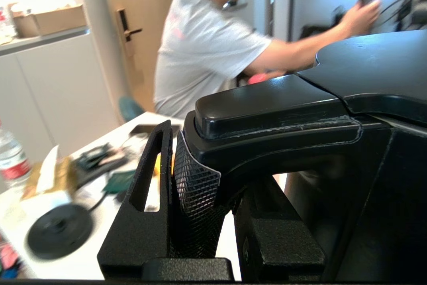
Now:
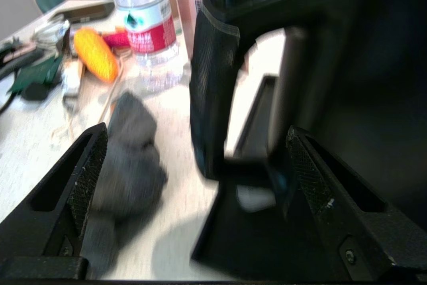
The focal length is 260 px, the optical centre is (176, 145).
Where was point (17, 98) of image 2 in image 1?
[109, 197]
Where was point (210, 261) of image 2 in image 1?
out of view
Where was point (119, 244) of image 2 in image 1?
out of view
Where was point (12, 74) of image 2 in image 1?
[105, 174]
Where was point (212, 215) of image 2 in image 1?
out of view
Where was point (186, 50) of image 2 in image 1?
hidden
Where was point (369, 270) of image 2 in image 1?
on the gripper
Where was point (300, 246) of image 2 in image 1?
out of view
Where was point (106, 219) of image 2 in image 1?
out of view
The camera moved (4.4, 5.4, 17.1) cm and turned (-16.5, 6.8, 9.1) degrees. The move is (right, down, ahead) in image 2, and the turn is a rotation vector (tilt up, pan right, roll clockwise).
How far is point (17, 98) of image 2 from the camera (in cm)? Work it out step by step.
In image 1: (109, 197)
Lens distortion: small
With the camera's turn undone = (109, 197) rotated by (16.5, -6.8, -9.1) degrees = (80, 135)
Parallax in x = 80 - 17 = 63 px
Pixels from centre = 80 - 176 = -96 px
Depth = (focal length * move right - pixels from centre * move ahead) / parallax = (260 * 4.4 - (-96) * 17.1) / 63 = (1144 - (-1641.6)) / 63 = 2785.6 / 63 = 44.2 cm
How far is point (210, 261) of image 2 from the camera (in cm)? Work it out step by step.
In image 1: out of view, so can't triangulate
Depth ~ 20.8 cm
